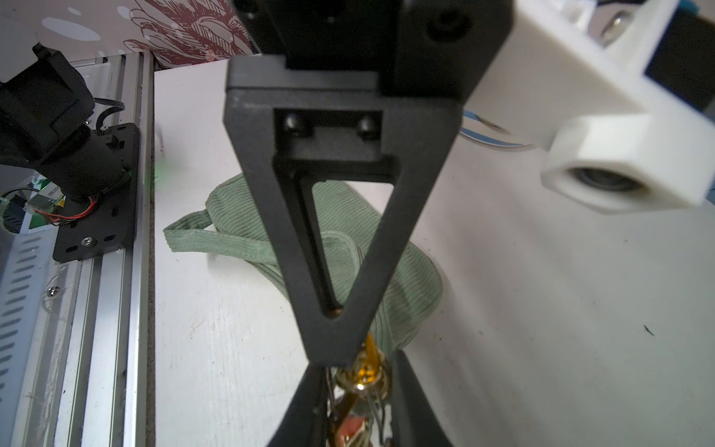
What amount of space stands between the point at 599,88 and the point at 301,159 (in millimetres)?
80

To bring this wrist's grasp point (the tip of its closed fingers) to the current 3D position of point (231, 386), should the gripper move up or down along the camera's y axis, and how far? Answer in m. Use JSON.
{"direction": "down", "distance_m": 0.085}

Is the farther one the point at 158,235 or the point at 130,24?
the point at 130,24

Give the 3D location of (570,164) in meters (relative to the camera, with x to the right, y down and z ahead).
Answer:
(0.062, -0.015, 0.073)

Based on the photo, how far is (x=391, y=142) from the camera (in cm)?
6.3

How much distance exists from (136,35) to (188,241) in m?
0.438

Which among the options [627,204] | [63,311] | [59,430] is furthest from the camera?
[63,311]

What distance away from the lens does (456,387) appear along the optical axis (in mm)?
226

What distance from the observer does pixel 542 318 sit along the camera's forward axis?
0.260 meters

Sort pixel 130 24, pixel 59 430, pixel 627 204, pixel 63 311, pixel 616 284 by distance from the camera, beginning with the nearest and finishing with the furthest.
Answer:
pixel 627 204 < pixel 59 430 < pixel 63 311 < pixel 616 284 < pixel 130 24

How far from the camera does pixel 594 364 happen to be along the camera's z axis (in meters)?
0.241

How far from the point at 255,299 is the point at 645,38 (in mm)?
290

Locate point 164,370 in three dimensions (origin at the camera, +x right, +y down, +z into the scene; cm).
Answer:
(-17.4, 12.6, 22.5)

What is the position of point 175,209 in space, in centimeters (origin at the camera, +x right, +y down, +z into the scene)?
(-22.3, -1.4, 30.7)

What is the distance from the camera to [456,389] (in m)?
0.225

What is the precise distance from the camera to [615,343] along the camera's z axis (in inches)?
9.88

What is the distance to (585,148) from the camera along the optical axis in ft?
0.228

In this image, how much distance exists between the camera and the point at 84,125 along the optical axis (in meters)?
0.266

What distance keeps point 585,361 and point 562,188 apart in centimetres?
25.9

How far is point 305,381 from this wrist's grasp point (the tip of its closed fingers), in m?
0.025

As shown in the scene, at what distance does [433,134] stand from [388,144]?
0.011 meters

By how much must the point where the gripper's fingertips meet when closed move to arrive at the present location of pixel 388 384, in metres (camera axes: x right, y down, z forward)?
(0.010, 0.002, -0.009)

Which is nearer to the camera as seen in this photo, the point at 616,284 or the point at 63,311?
the point at 63,311

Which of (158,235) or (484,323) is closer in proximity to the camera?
(484,323)

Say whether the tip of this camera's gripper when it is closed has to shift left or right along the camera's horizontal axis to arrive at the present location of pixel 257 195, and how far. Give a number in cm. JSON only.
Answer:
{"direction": "left", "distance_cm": 2.9}

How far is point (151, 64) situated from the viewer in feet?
1.494

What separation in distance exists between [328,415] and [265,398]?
0.174 metres
